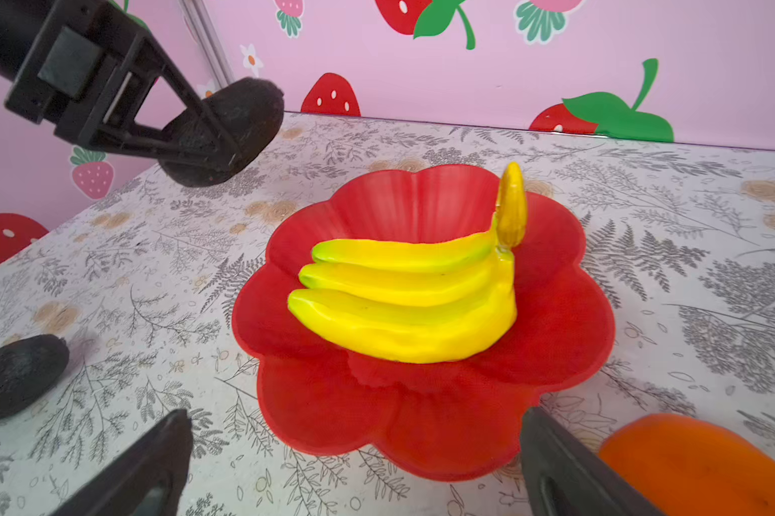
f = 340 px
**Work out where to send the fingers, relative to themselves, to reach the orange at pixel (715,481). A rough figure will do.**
Right: 131 mm, then down: 41 mm, then forward: 8 mm

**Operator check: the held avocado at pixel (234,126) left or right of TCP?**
Left

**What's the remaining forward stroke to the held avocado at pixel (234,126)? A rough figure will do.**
156 mm

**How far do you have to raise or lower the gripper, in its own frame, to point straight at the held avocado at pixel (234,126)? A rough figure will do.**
Up: 50 mm

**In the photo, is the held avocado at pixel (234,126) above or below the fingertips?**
Above

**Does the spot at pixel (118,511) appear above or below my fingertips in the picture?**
Below

